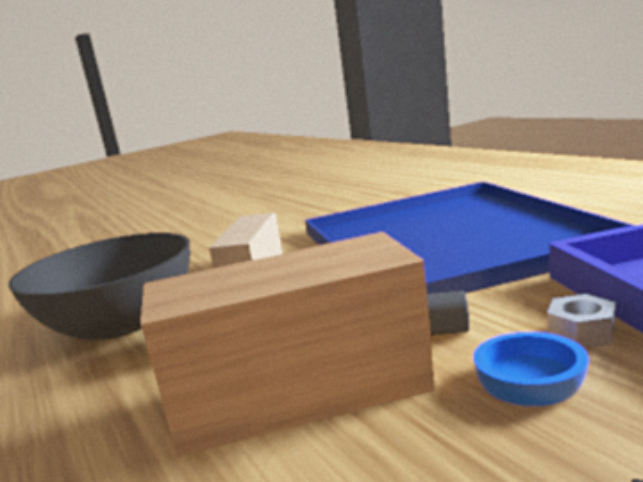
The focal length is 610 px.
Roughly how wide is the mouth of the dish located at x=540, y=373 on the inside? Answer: Roughly 0.044 m.
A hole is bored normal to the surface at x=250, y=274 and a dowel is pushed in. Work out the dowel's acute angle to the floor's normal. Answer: Roughly 0 degrees.
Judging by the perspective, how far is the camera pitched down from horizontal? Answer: Roughly 17 degrees.
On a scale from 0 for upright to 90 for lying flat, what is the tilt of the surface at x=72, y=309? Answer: Roughly 19 degrees.
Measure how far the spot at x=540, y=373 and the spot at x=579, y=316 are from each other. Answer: Roughly 0.046 m.
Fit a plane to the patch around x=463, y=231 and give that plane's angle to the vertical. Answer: Roughly 90 degrees.
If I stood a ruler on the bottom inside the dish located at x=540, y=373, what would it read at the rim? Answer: Roughly 0.011 m.
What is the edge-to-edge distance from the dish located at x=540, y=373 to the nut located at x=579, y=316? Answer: Roughly 0.015 m.
